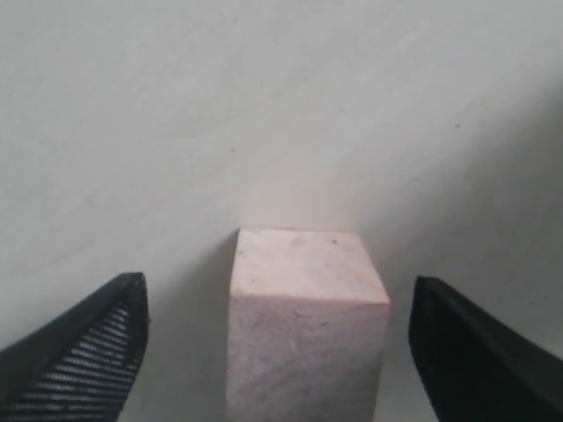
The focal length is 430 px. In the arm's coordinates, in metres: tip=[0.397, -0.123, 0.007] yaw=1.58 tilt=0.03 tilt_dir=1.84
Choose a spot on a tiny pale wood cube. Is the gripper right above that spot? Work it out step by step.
Tiny pale wood cube: pixel (303, 317)
Spot straight below the gripper: (285, 306)
Error right in the picture: about 0.003 m
Error up in the picture: about 0.010 m, ignoring height (the point only appears below the landing spot because of the viewpoint)
Picture right, in the arm's axes = (cos(yaw), sin(yaw)) = (cos(1.58), sin(1.58)) = (-0.009, 1.000)
Picture up, in the arm's axes = (-sin(yaw), cos(yaw)) = (-1.000, -0.009)
Move = error right * picture right + error up * picture up = 0.003 * (-0.009, 1.000) + 0.010 * (-1.000, -0.009) = (-0.010, 0.003) m
Goal = tip + move = (0.397, -0.123) + (-0.010, 0.003) = (0.387, -0.120) m
Distance to move = sqrt((-0.010)^2 + 0.003^2) = 0.010 m
Lined up (within 0.02 m)? 0.010 < 0.02, so yes
